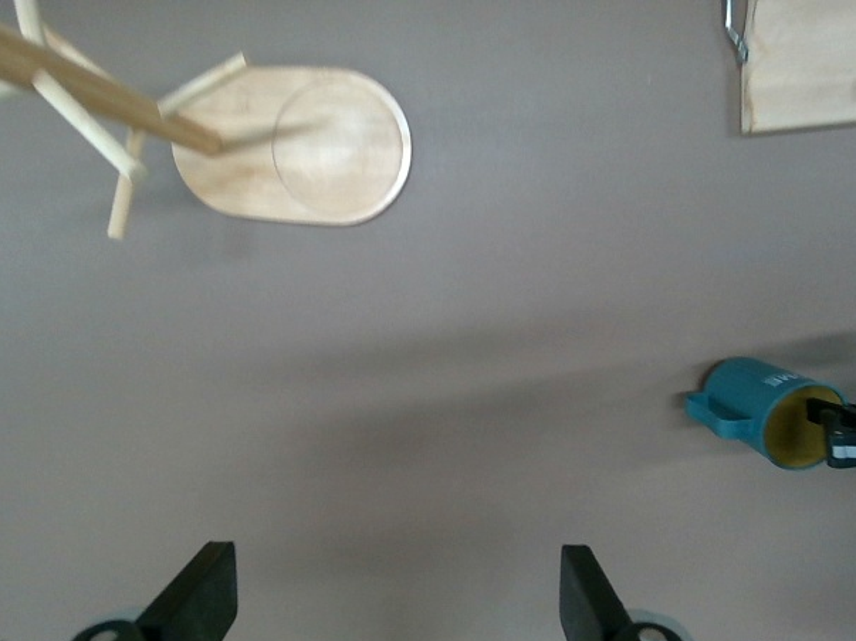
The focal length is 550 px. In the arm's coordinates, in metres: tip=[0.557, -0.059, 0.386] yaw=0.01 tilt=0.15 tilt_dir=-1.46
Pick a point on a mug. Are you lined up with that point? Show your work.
Mug: pixel (750, 403)
Spot straight below the gripper: (417, 317)
Gap right in the picture: about 0.288 m
Gap up in the picture: about -0.066 m
Picture right, in the arm's axes = (cos(yaw), sin(yaw)) = (cos(0.01), sin(0.01)) = (1.000, 0.010)
Picture up, in the arm's axes = (-sin(yaw), cos(yaw)) = (-0.010, 1.000)
Move = gap right * picture right + gap up * picture up = 0.288 * (1.000, 0.010) + (-0.066) * (-0.010, 1.000) = (0.289, -0.063) m
Goal = tip + move = (0.557, -0.059) + (0.289, -0.063) = (0.846, -0.122) m
Length of the move = sqrt(0.289^2 + (-0.063)^2) = 0.296 m
Lined up (within 0.02 m)? 0.296 >= 0.02, so no
